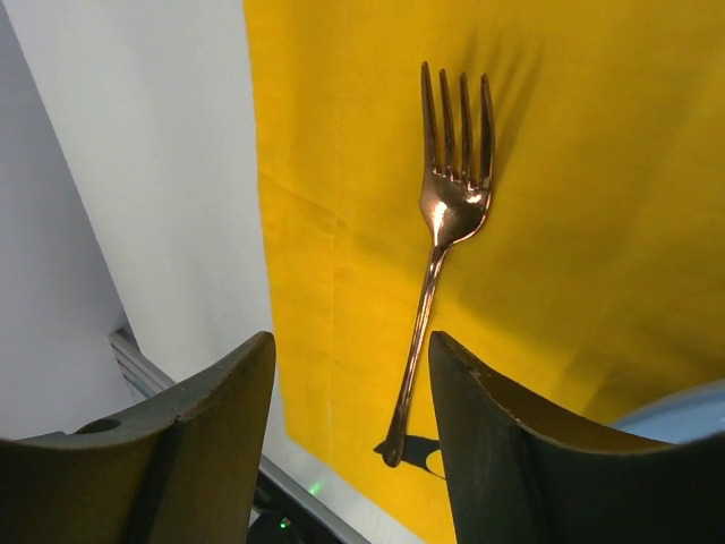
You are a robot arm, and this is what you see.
After a top-bottom mirror of this image, would the part of the yellow cloth at (x=585, y=291) sit in the right or left half?
[a] right
[b] left

[a]

After mirroring the image left-to-right, is the yellow cloth at (x=585, y=291) on the right or left side?
[a] right
[b] left

[b]

